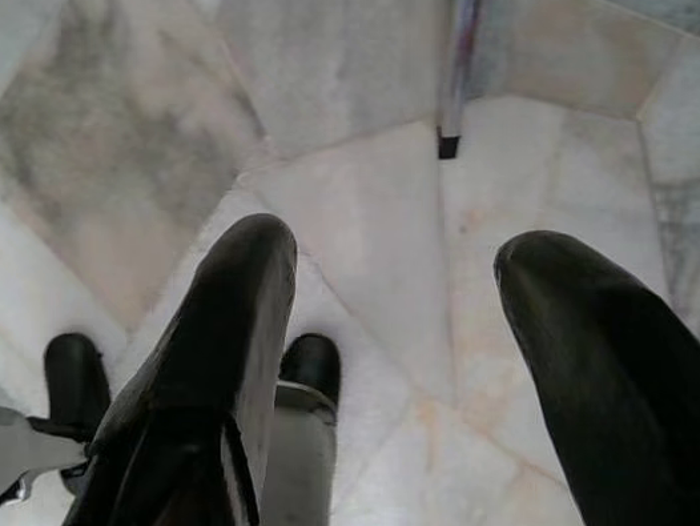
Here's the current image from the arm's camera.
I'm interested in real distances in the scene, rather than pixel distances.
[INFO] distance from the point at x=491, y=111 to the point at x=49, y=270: 0.57 metres
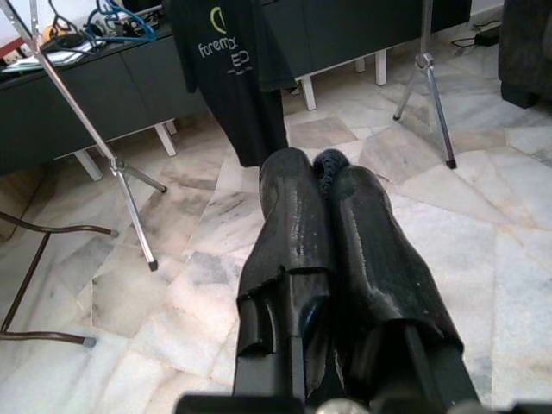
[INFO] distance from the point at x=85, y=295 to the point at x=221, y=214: 0.53 metres
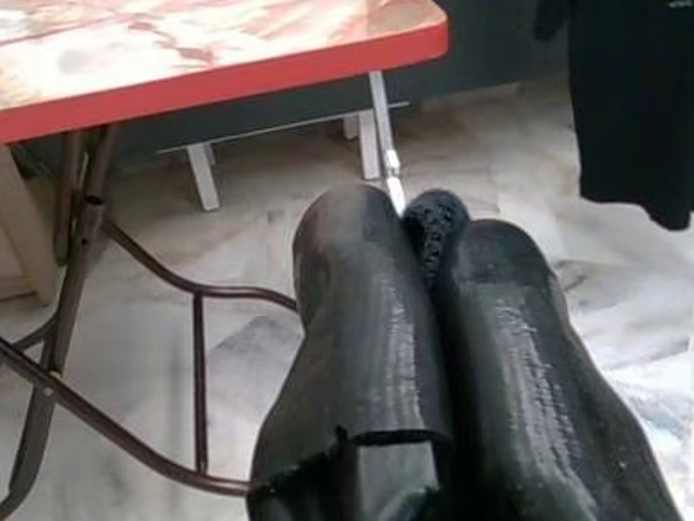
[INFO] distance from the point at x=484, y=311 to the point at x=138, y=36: 0.47 metres
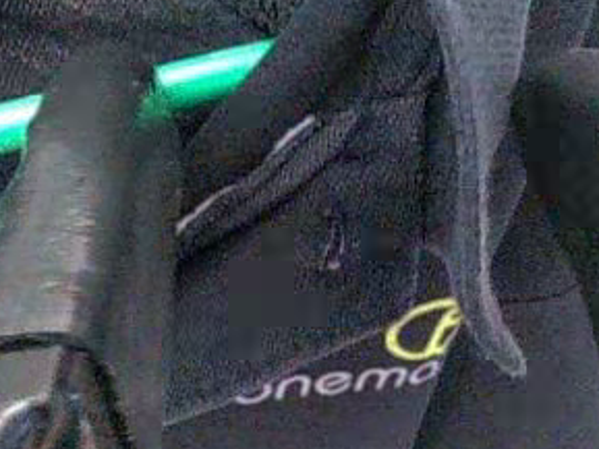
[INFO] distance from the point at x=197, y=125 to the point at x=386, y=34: 0.03 metres
